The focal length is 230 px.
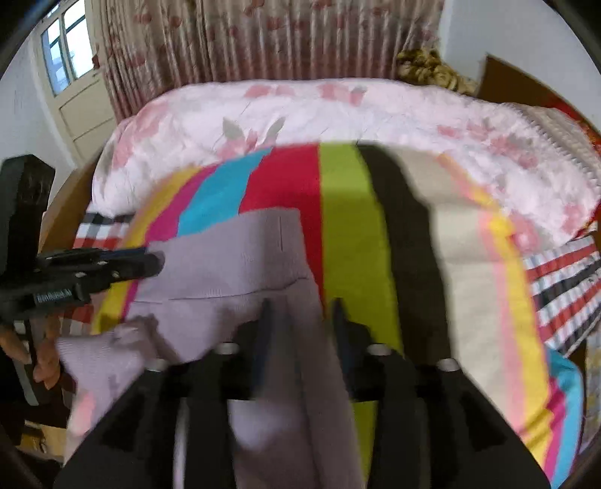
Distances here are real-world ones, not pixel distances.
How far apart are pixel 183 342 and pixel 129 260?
0.073 metres

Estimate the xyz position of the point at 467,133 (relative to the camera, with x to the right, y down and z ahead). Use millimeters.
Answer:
(601, -422, 612)

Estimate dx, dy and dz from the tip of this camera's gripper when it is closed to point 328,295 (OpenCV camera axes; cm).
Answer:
(1.4, -1.0, 0.5)

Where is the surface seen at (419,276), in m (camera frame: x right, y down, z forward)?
(0.075, 0.017, 0.136)

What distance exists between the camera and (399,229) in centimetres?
15.3

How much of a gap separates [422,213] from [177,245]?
0.645 feet

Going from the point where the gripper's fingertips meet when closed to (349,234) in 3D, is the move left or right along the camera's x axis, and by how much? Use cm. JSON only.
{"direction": "right", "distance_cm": 3.0}

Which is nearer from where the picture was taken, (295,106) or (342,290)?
(342,290)

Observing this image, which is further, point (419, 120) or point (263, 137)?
point (419, 120)

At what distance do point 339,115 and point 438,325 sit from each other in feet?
1.366

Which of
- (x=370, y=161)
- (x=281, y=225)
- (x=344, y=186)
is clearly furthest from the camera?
(x=370, y=161)

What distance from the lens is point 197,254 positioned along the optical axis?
16.2 cm

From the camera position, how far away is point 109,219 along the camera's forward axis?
430mm

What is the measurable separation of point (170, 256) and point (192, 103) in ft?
1.523

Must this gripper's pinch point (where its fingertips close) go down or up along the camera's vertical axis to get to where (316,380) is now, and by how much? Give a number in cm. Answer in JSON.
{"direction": "down", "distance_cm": 2.5}

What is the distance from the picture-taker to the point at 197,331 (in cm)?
12.2

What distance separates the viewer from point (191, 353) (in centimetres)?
11.5

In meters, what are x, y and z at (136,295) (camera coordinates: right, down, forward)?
(-0.134, 0.037, 0.150)

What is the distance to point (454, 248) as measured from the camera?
146 millimetres

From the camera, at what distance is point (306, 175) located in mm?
197

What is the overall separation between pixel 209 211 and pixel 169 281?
0.069 metres

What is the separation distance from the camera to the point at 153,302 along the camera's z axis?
0.142 metres

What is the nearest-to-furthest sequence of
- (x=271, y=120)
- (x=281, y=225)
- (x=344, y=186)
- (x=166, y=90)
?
1. (x=281, y=225)
2. (x=344, y=186)
3. (x=271, y=120)
4. (x=166, y=90)

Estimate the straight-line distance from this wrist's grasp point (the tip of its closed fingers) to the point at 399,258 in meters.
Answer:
0.070

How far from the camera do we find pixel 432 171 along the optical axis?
206mm

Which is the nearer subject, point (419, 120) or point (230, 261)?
point (230, 261)

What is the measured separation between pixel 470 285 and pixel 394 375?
116 mm
